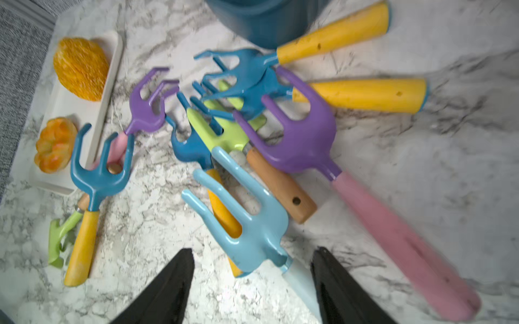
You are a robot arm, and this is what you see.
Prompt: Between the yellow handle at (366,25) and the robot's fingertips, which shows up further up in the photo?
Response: the yellow handle at (366,25)

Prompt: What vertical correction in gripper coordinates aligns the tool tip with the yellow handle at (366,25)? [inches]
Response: up by 4.5 inches

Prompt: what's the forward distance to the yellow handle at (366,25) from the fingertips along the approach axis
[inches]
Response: approx. 5.4 inches

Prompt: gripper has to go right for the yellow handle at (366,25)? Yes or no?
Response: yes

